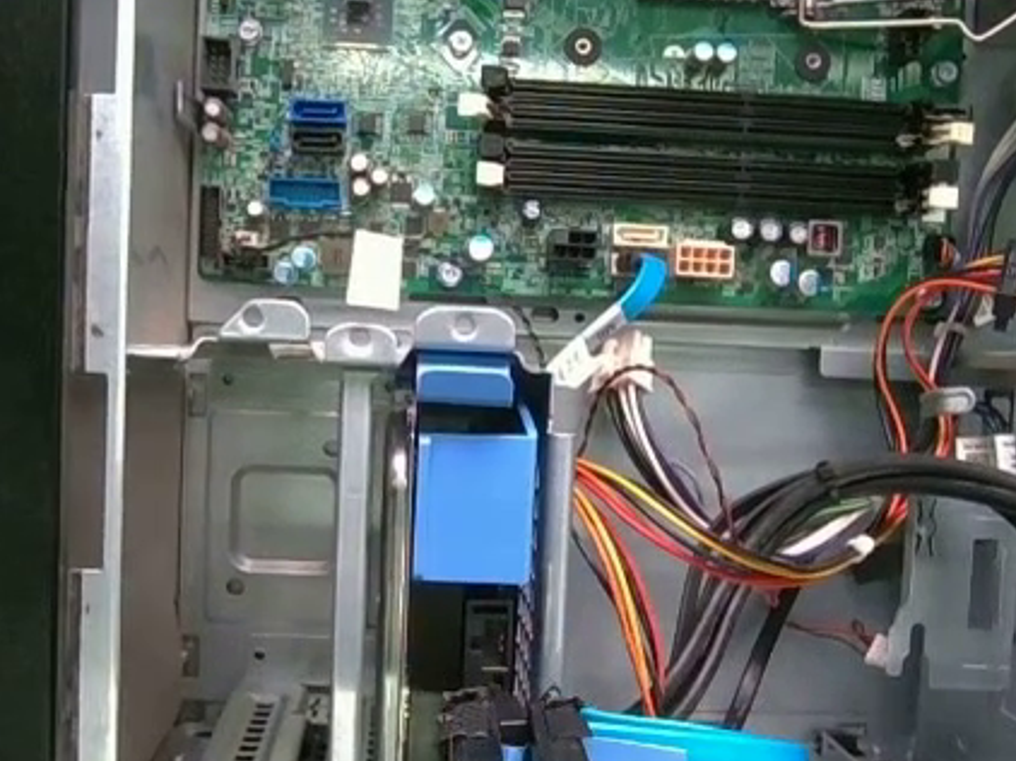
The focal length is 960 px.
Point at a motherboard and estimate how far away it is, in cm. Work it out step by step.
Pixel: (509, 39)
Edges: (206, 34), (961, 61)
Size in the image = sqrt((961 - 206)^2 + (61 - 34)^2) = 755 px
Actual size: about 24.2 cm
Distance = focal length * actual size / size in the image = 960 * 24.2 / 755 = 30.8 cm
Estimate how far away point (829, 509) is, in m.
0.282
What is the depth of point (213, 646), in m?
0.318
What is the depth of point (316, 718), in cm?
29.5
